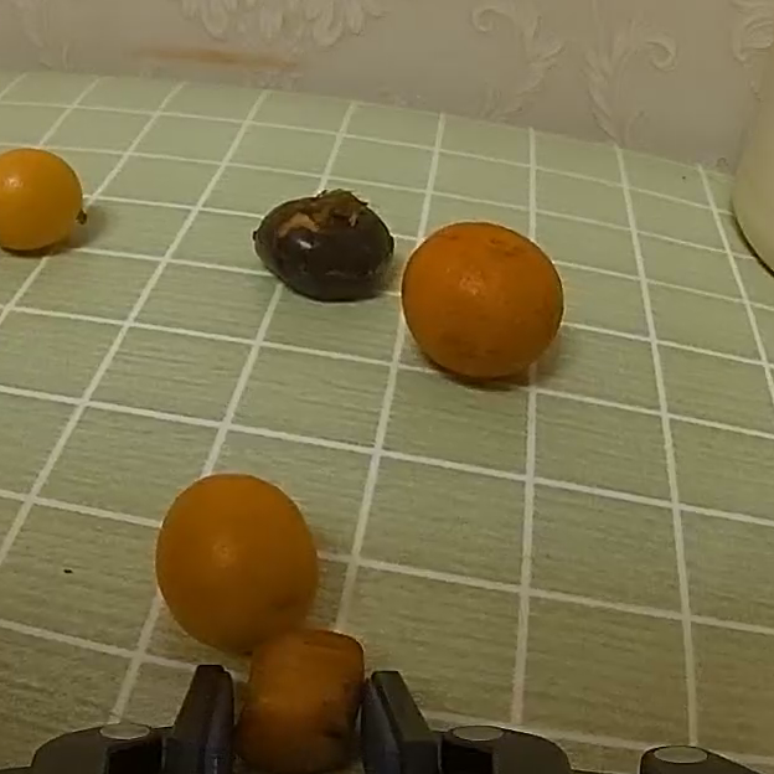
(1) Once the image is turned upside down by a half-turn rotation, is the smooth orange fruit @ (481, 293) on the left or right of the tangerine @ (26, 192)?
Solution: Left.
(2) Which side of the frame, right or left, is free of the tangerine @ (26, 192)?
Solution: Right.
